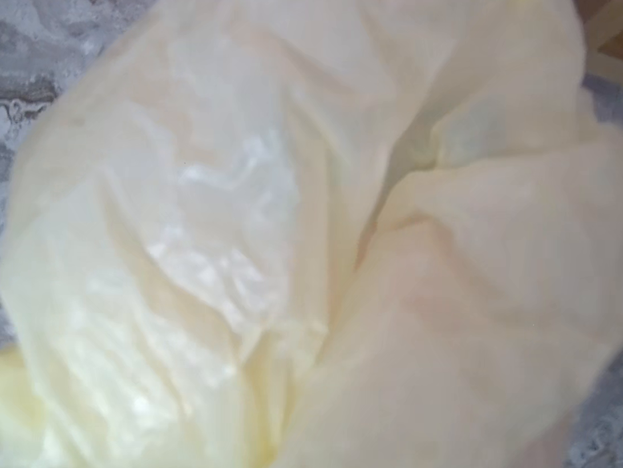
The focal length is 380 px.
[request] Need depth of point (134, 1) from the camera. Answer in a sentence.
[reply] The distance between the lens and point (134, 1) is 20.0 centimeters.
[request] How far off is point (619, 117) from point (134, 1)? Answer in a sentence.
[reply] The vector from point (134, 1) to point (619, 117) has a length of 23.8 centimeters.
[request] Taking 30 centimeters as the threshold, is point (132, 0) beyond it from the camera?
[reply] no
